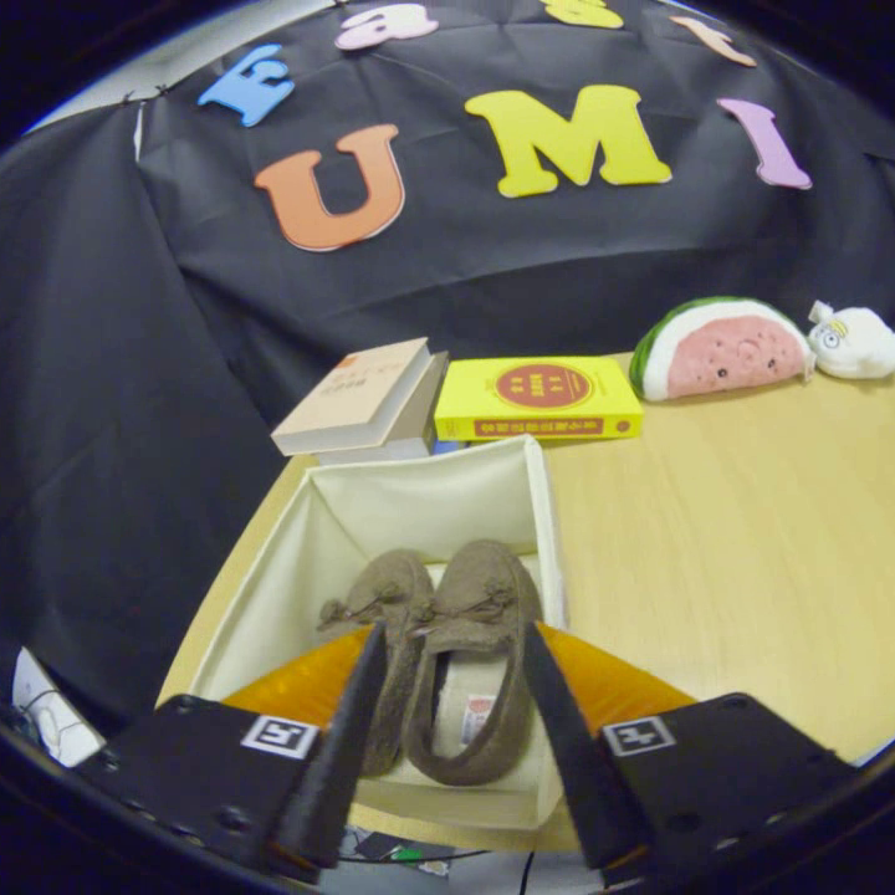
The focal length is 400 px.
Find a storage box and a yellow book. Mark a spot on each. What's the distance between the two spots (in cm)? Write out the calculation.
Storage box: at (439, 501), depth ≈ 31.3 cm
Yellow book: at (511, 395), depth ≈ 54.0 cm
Offset across the image ≈ 15.6 cm
Depth offset = 54.0 - 31.3 = 22.7 cm
Total distance = √(offset across the image² + depth offset²) = √(15.6² + 22.7²) = 27.5 cm
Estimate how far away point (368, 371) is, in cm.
62.3
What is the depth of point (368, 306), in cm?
80.6
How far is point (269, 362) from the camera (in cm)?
89.3
